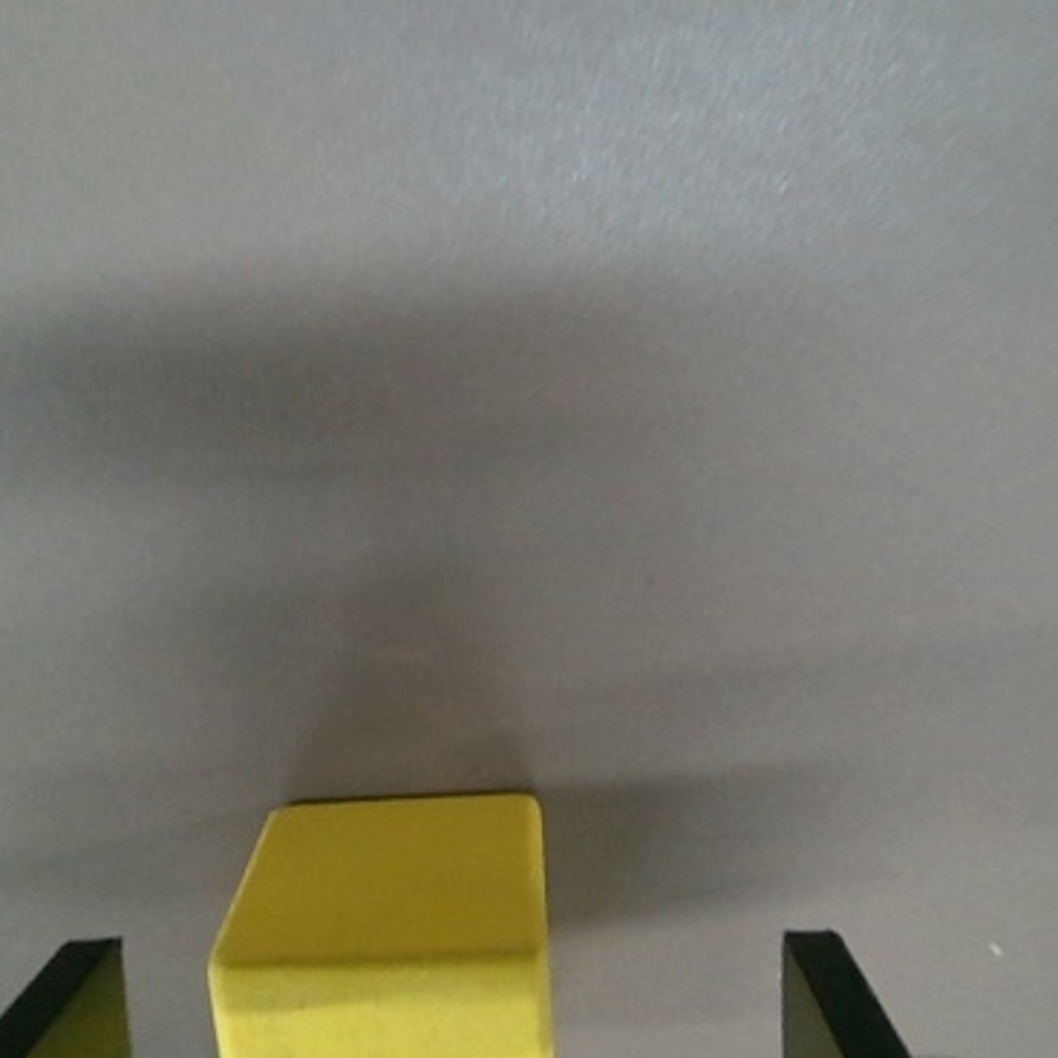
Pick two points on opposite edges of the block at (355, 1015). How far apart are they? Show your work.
Physical size ≈ 5.0 cm
Endpoints: (213, 1024), (550, 1005)
Size in the image = √((550 − 213)² + (1024 − 1005)²) = 338 px
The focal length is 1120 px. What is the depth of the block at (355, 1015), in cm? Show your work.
Distance = focal length × physical size ÷ size in the image = 1120 × 5.0 ÷ 338 = 16.6 cm
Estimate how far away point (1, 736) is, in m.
0.203
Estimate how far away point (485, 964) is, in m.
0.163
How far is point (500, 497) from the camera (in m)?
0.192
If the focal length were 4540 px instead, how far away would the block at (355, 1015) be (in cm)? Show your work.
Distance = focal length × physical size ÷ size in the image = 4540 × 5.0 ÷ 338 = 67.2 cm
